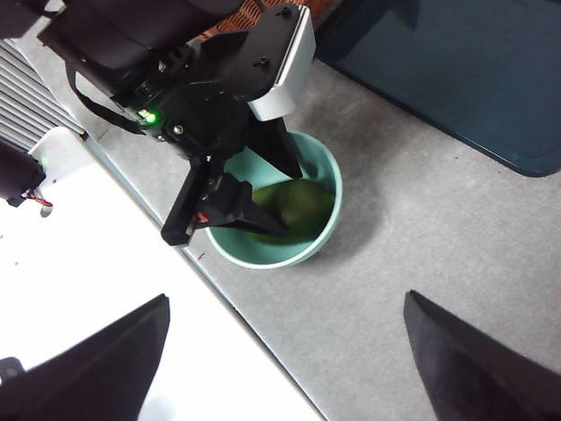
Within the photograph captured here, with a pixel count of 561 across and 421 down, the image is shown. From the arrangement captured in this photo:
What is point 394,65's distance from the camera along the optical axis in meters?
0.39

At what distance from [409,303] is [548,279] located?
0.23 meters

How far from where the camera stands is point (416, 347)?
0.364 feet

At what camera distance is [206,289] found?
37.8 centimetres

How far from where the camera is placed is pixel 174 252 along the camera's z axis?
1.322ft

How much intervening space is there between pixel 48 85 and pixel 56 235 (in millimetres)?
239

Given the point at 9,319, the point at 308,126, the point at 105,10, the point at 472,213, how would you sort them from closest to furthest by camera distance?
the point at 105,10
the point at 472,213
the point at 308,126
the point at 9,319

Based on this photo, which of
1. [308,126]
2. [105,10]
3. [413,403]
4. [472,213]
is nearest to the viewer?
[105,10]

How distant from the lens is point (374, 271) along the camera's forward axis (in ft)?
1.09

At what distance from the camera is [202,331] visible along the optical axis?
0.36m

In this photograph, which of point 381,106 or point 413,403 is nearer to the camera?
point 413,403

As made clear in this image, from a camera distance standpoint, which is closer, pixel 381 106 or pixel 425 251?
pixel 425 251

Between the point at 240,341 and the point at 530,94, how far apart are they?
32.0 cm

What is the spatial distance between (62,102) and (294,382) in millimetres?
467

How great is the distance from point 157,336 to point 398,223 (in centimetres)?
26.3

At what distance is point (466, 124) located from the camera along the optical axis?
34.1 centimetres

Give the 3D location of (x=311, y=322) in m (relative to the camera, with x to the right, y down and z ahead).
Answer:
(0.026, 0.093, 0.336)

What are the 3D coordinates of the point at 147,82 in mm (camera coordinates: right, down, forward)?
(-70, -67, 212)

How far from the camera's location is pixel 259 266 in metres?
0.30

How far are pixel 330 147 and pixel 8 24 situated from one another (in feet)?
0.85

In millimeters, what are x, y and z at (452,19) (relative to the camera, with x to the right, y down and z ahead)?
(163, -182, 380)

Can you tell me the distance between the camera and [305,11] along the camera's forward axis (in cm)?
21.0

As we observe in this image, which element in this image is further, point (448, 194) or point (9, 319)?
point (9, 319)
